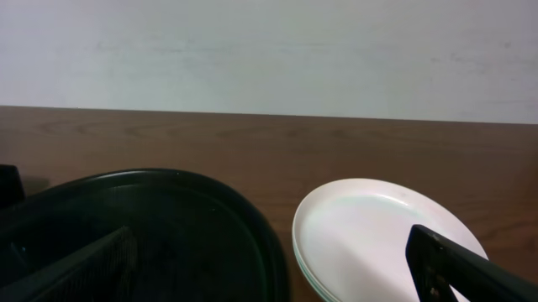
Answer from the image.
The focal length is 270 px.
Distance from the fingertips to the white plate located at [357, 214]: 0.267 meters.
